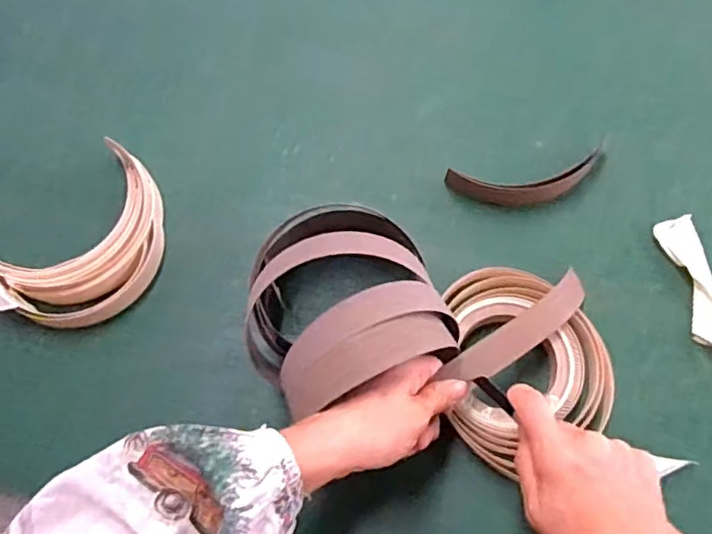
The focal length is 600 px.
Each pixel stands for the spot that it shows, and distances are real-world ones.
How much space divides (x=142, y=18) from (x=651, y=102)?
1.753 ft

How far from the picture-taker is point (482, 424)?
449mm

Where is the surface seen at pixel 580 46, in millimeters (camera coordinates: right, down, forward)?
(234, -230, 621)

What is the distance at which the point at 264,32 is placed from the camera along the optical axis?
26.05 inches

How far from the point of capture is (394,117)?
600mm

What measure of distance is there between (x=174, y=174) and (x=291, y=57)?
182 millimetres

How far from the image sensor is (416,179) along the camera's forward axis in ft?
1.846

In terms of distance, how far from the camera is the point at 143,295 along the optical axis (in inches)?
21.47

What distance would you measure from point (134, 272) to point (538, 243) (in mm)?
352

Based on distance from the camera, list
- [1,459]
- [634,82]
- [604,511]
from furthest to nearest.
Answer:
[634,82] > [1,459] > [604,511]

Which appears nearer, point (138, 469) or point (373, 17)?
point (138, 469)

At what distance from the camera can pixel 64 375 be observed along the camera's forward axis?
1.716ft

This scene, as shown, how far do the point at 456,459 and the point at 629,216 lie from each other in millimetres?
262

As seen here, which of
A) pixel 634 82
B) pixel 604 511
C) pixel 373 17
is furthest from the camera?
pixel 373 17

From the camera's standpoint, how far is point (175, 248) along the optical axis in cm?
56.2

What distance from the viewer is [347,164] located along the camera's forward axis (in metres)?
0.587

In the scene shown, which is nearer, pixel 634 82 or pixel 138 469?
pixel 138 469

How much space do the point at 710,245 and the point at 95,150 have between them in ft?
1.884

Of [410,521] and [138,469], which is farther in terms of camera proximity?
[410,521]

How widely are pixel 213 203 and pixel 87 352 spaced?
17.3cm

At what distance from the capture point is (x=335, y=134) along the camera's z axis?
23.81 inches

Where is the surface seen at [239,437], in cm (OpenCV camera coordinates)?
(-6.6, 9.7, 34.6)

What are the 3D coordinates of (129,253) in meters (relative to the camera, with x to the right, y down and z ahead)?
(-0.197, -0.012, 0.534)
